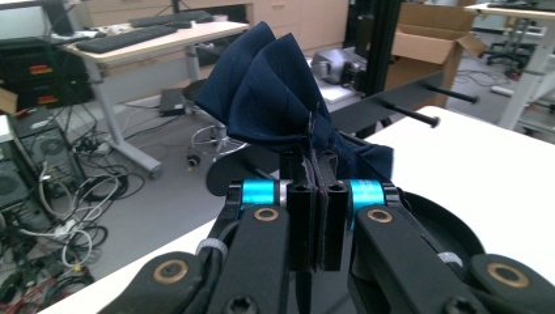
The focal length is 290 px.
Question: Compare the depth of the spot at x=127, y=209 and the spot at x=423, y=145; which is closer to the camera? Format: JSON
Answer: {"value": "spot at x=423, y=145"}

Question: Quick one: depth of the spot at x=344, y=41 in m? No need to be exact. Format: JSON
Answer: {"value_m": 3.6}

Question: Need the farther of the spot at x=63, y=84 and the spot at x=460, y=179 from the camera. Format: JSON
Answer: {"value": "spot at x=63, y=84"}

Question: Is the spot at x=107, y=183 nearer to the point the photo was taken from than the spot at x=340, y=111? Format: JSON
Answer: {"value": false}

